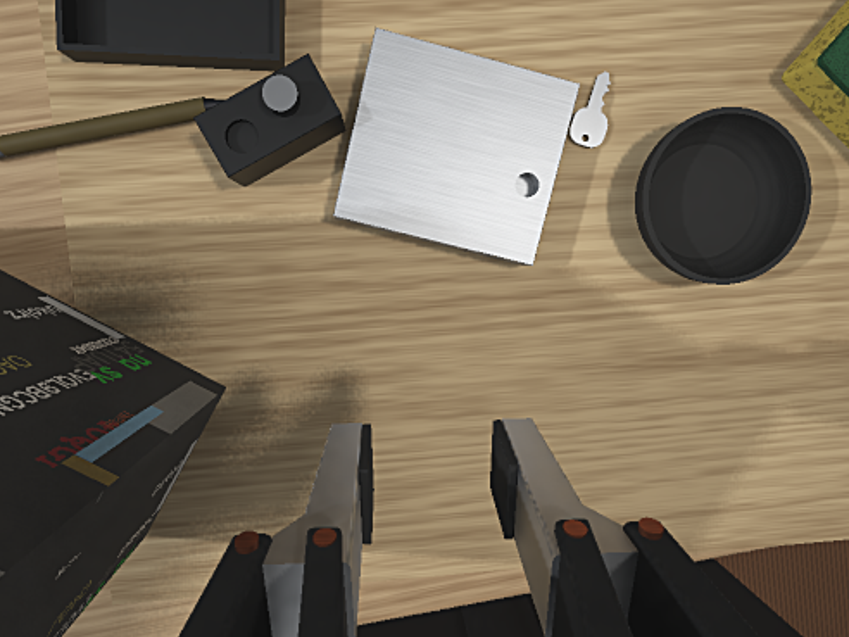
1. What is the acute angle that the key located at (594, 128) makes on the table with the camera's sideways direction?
72 deg
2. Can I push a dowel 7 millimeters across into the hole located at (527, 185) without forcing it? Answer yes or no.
yes
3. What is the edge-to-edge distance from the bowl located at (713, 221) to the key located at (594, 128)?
25 millimeters
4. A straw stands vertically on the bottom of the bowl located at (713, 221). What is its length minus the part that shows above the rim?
22 millimeters
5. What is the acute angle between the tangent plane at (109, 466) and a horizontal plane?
90 deg
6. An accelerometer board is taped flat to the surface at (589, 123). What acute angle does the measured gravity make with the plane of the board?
90 deg
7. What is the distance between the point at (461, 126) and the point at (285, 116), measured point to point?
87 millimeters
